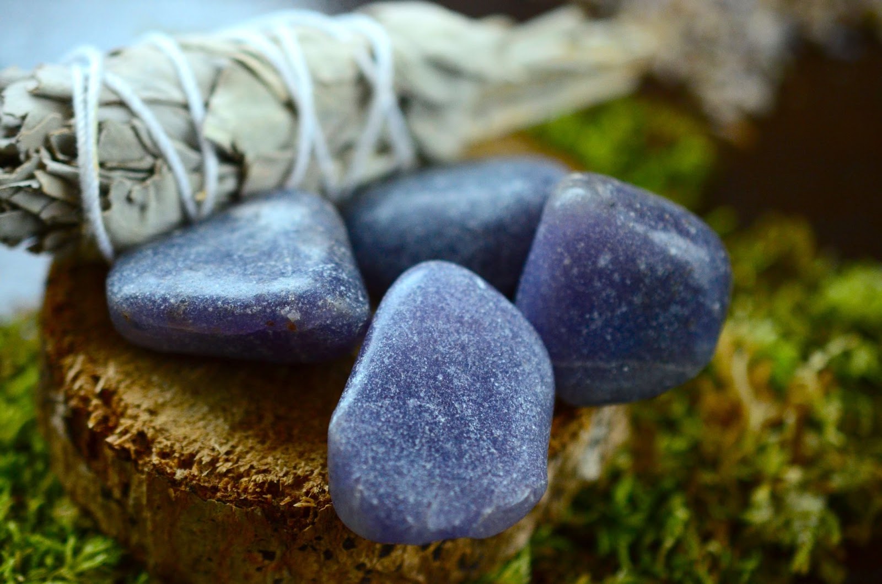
- What's nearer the camera in this picture, the coiled white twine seen at (295, 82) or the lepidolite crystal seen at (442, 414)?
= lepidolite crystal
- The coiled white twine seen at (295, 82) — how long is it in centimetres? Roughly is fine. Just the number.
= 4
- Please work out how wide the lepidolite crystal seen at (442, 414) is. Use centimetres. Roughly is fine. Just the number.
= 2
